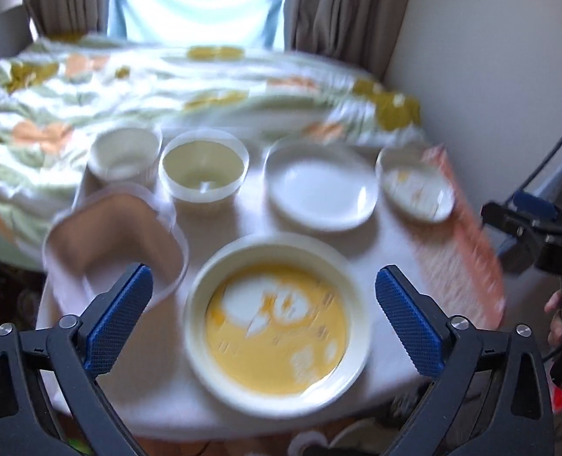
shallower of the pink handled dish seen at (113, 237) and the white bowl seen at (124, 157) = The pink handled dish
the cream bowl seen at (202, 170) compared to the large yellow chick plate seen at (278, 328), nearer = The large yellow chick plate
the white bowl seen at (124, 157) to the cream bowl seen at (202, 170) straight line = 12.9 cm
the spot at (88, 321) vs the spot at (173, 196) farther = The spot at (173, 196)
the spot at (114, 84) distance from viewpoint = 73.7 cm
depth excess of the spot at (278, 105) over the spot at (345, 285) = 41.7 cm
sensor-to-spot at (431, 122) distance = 99.7 cm
